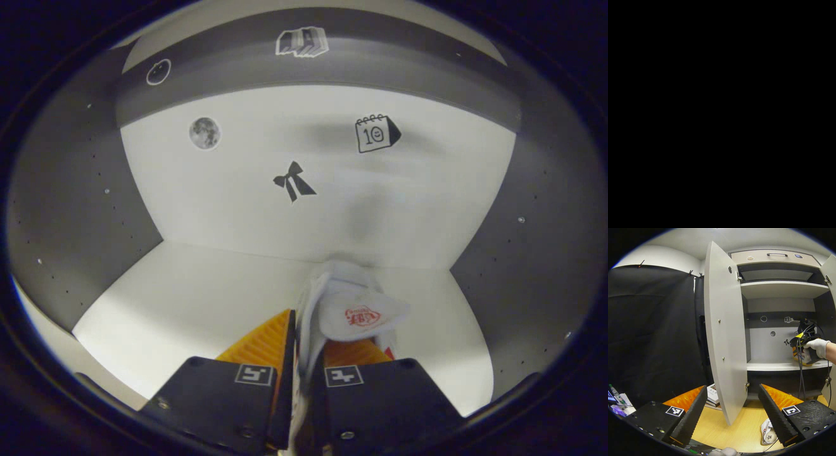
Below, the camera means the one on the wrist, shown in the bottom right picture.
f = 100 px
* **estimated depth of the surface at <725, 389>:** 235 mm
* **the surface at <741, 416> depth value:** 404 mm
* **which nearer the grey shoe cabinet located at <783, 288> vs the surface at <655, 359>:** The grey shoe cabinet located at <783, 288>
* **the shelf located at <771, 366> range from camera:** 410 mm
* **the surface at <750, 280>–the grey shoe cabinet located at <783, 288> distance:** 298 mm
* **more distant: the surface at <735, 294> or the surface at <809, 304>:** The surface at <809, 304>
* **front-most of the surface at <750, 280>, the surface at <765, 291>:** The surface at <765, 291>
